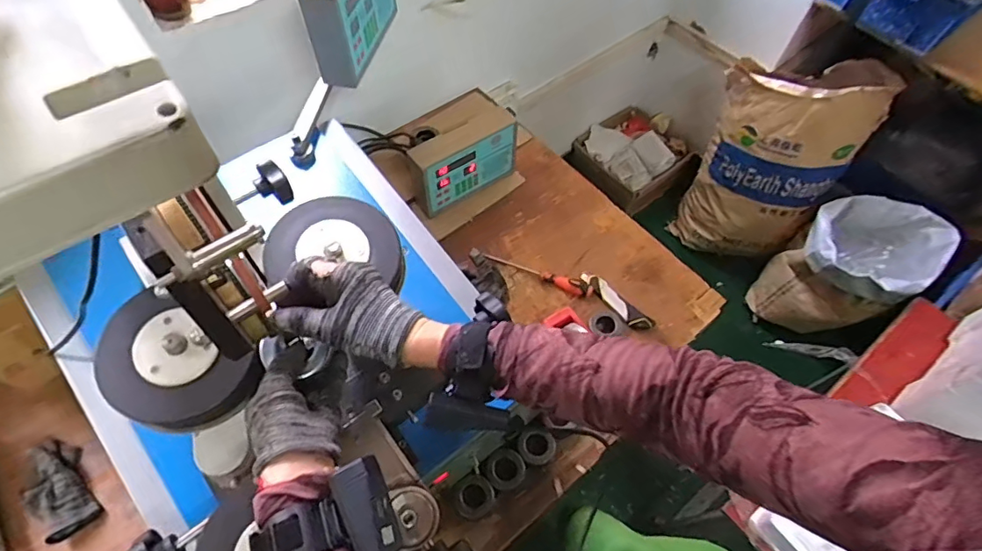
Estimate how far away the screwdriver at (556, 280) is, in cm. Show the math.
Edges: (488, 259), (592, 287)
Real span across the line of sight ~ 21.1 cm
Span in pixels = sqrt((592 - 488)**2 + (287 - 259)**2) = 108 px
Focal length ~ 520 px
Depth = focal length * real span / span in pixels = 520 * 21.1 / 108 = 101.6 cm
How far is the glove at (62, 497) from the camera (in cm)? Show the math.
Edges: (40, 442), (74, 534)
Real span across the line of sight ~ 14.8 cm
Span in pixels = sqrt((74 - 40)**2 + (534 - 442)**2) = 98 px
Depth = focal length * real span / span in pixels = 520 * 14.8 / 98 = 78.5 cm
